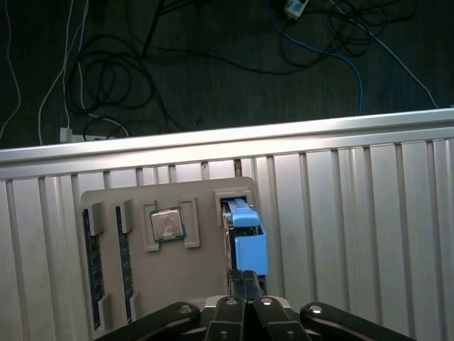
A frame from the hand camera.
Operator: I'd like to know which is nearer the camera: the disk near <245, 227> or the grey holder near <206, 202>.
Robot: The disk.
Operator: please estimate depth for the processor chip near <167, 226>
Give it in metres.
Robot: 0.322 m.
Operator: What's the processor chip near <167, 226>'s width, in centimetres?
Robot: 3.6 cm.
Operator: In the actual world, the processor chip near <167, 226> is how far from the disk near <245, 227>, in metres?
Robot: 0.161 m.
